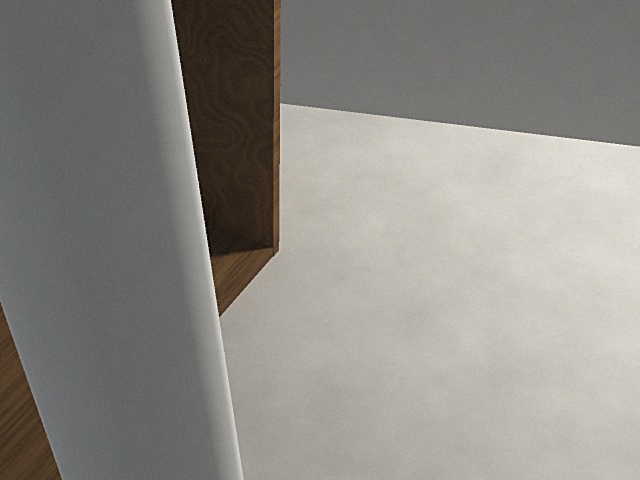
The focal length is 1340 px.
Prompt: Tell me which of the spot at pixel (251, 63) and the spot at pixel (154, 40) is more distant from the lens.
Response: the spot at pixel (251, 63)

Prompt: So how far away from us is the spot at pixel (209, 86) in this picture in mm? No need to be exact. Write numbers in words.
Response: nine hundred seventy-eight millimetres

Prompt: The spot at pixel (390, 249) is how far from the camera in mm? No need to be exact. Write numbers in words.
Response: one thousand fifty-seven millimetres

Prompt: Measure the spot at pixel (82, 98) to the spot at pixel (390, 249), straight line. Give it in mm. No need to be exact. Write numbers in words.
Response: eight hundred nine millimetres

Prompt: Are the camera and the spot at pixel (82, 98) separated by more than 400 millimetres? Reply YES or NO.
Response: NO

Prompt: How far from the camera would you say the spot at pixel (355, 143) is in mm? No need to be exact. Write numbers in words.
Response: one thousand one hundred seventy-two millimetres

